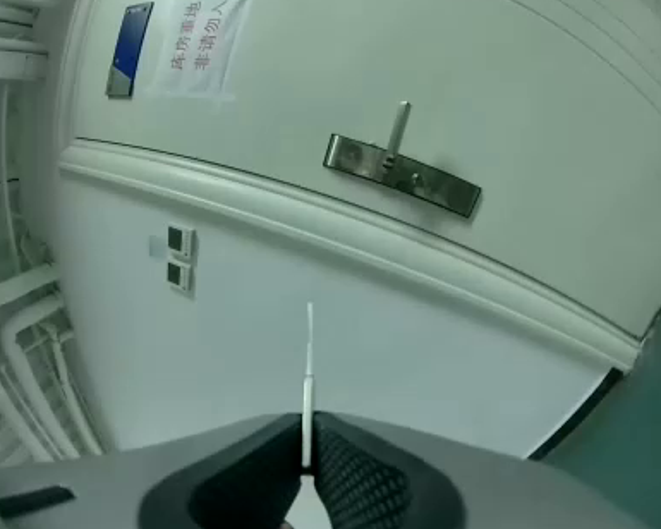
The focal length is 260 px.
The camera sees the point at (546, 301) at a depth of 53.2cm.
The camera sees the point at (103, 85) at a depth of 51.4cm.
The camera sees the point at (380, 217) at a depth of 55.0cm.
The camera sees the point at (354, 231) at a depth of 55.2cm.
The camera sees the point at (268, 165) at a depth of 54.5cm.
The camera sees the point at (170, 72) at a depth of 49.2cm.
